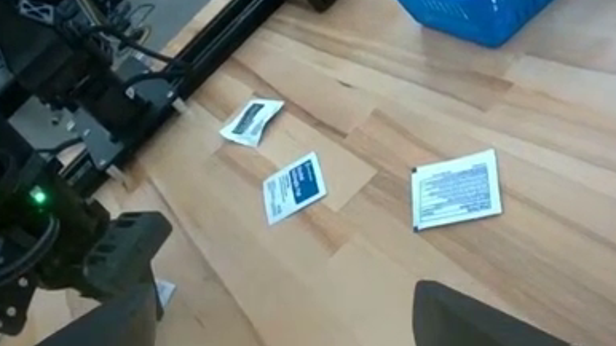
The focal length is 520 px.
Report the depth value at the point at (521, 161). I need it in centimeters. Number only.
31.4
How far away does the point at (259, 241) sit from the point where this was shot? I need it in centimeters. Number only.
38.4
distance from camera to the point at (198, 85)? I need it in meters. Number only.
0.600
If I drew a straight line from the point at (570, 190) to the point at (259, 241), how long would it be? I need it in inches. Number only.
7.9
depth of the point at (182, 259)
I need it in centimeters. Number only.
41.8
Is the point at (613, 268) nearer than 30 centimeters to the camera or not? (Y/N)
Y
